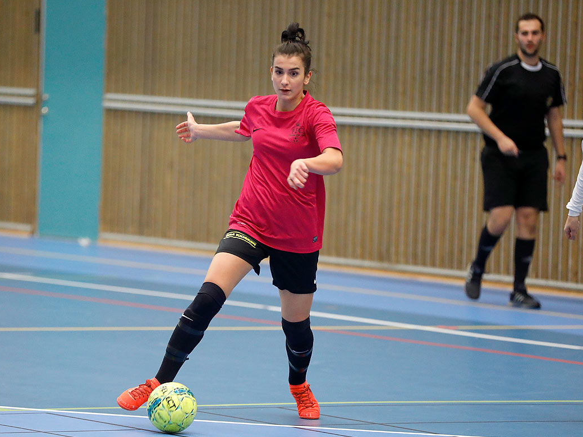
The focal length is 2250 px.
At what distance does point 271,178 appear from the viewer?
10649 millimetres

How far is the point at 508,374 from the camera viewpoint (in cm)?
1371

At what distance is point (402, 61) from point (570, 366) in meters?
9.37

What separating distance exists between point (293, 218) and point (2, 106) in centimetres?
1817

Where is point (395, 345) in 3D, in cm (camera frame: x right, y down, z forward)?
(72, 88, 1555)

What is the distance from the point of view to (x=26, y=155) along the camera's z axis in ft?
91.8

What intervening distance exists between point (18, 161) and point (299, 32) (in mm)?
17562

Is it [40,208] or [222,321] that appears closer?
[222,321]

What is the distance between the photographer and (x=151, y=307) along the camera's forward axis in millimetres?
18033

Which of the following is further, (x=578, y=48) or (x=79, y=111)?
(x=79, y=111)

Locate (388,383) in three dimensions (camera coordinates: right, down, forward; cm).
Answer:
(55, 94, 1284)

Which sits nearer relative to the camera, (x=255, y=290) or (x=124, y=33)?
(x=255, y=290)

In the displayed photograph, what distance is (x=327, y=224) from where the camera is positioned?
80.4ft

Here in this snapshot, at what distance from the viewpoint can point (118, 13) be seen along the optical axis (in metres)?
26.7

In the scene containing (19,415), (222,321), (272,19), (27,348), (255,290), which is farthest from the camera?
(272,19)

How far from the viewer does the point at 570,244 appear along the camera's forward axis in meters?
21.6

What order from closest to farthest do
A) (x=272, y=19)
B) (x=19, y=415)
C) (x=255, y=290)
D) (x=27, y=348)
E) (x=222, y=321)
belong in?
(x=19, y=415)
(x=27, y=348)
(x=222, y=321)
(x=255, y=290)
(x=272, y=19)

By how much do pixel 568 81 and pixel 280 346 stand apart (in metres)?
7.50

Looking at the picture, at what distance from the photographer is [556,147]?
734 inches

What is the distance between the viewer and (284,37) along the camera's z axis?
10.8 meters

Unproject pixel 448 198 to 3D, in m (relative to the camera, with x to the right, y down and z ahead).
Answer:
(1.60, -0.21, 23.02)

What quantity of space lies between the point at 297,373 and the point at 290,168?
1.19 metres

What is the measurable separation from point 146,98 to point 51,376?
14.3 metres
